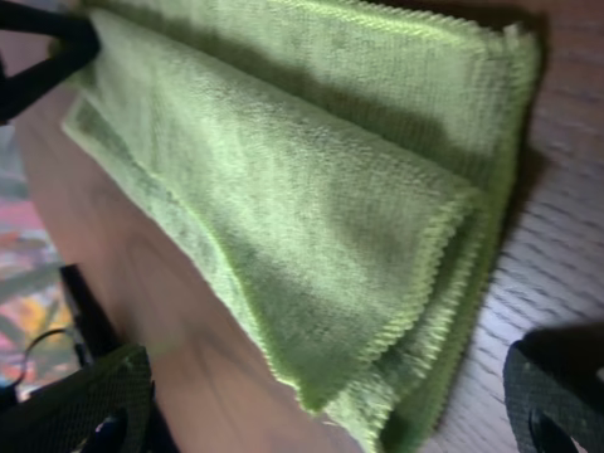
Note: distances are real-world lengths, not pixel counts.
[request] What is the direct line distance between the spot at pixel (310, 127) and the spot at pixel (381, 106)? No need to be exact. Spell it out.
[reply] Two centimetres.
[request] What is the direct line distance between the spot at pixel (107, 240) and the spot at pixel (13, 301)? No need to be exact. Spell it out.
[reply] One hundred ten centimetres.
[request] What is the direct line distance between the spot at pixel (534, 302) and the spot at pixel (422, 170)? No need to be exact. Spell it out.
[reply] Four centimetres.
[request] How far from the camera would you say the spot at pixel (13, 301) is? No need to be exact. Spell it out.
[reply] One hundred twenty-three centimetres.
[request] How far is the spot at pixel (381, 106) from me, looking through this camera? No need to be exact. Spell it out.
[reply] Ten centimetres.
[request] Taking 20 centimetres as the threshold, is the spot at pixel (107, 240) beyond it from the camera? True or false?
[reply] True.
